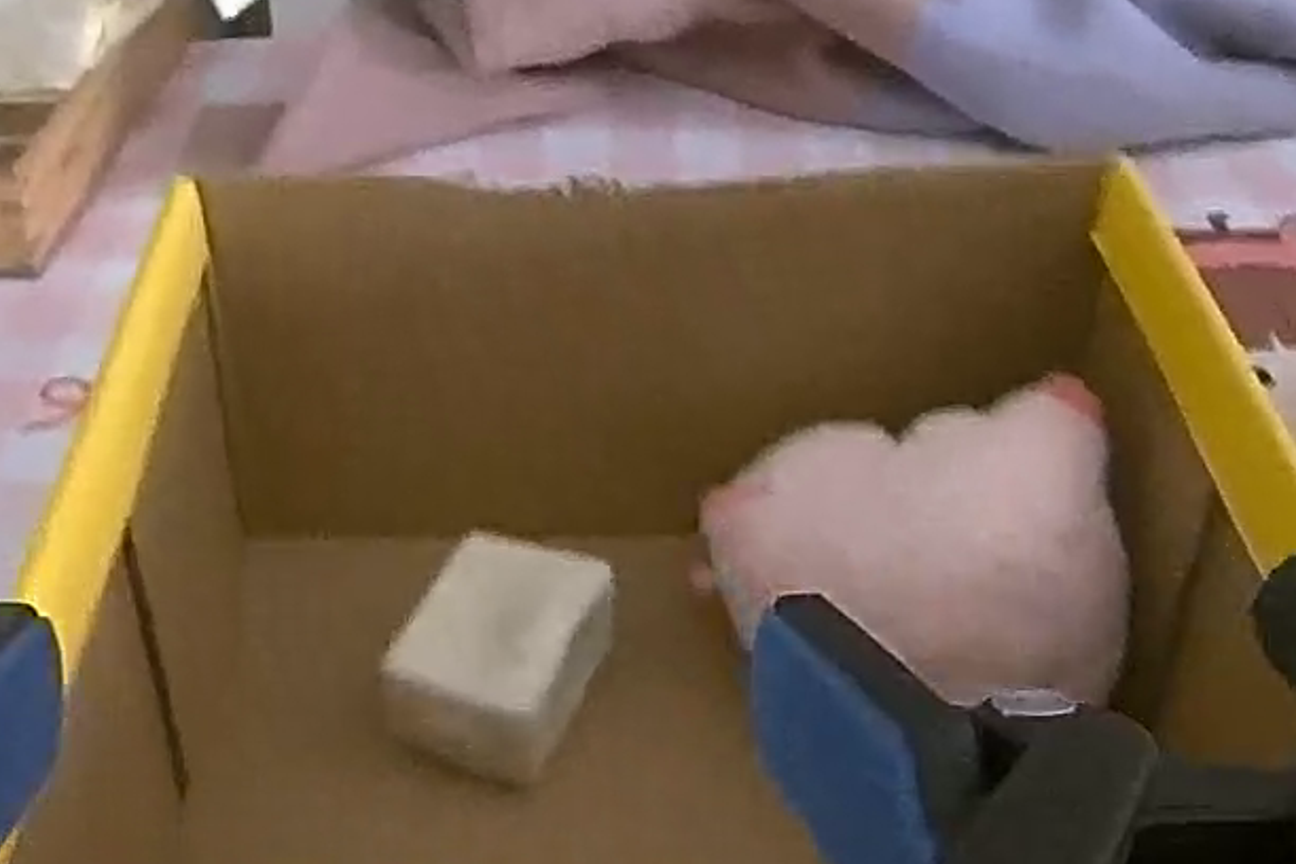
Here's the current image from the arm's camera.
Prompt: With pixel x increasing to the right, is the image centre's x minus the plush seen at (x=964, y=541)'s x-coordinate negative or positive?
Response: negative

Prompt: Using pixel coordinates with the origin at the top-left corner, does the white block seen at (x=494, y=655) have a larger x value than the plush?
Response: no

